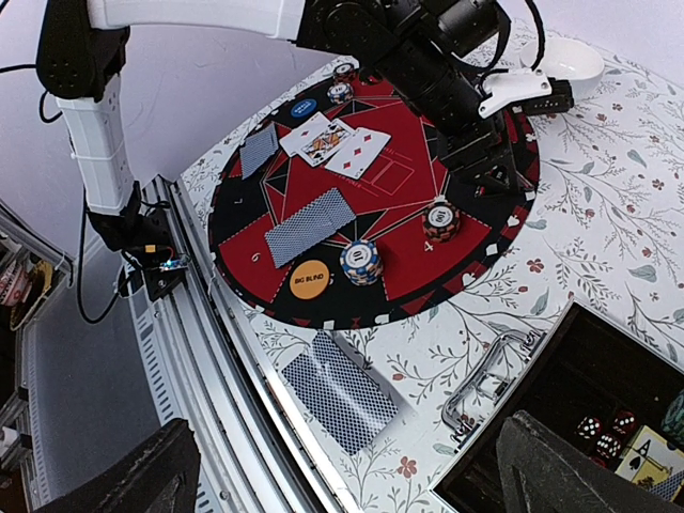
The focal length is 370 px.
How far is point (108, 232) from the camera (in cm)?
43.8
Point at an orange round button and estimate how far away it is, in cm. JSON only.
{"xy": [311, 280], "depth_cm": 40.9}
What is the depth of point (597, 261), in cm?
30.5
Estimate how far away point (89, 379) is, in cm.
46.9
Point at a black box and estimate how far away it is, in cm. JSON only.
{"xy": [534, 386], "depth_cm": 25.2}
